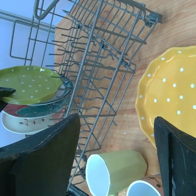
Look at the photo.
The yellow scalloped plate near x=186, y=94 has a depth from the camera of 31.1 cm.
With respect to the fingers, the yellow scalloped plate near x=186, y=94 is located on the right.
